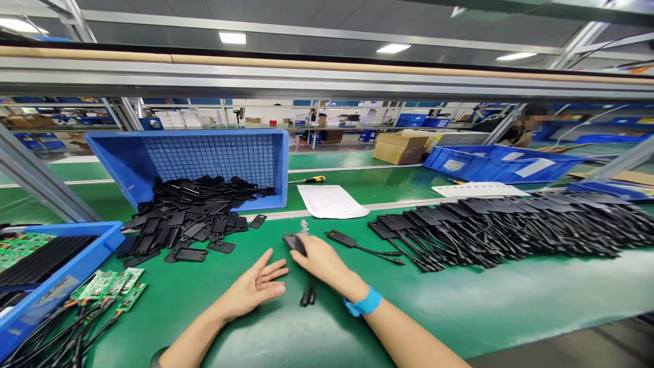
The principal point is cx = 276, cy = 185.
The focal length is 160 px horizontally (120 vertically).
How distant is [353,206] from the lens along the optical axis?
0.599 meters

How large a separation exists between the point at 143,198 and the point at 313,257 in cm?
55.3

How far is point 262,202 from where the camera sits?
60.1cm

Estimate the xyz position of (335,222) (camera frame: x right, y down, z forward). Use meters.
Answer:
(0.189, 0.158, 0.515)

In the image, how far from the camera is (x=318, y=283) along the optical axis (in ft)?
1.098

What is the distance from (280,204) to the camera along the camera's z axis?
1.944ft

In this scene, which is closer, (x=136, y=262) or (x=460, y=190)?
(x=136, y=262)

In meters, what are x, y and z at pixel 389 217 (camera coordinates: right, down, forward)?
(0.359, 0.138, 0.512)

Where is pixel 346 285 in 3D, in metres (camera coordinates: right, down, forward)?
(0.114, 0.220, 0.265)

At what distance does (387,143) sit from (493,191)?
59.3 centimetres

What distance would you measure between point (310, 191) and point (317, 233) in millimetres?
299

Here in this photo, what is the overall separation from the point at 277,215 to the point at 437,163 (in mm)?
1159

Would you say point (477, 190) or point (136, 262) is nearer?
point (136, 262)

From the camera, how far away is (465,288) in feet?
1.135

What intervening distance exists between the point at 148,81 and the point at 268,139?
0.362m

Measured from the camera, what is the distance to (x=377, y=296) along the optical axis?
10.11 inches

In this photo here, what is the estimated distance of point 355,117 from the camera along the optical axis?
4.898 metres

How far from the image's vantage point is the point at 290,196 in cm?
68.3

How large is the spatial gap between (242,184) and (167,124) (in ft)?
11.631

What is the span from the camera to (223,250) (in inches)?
16.42
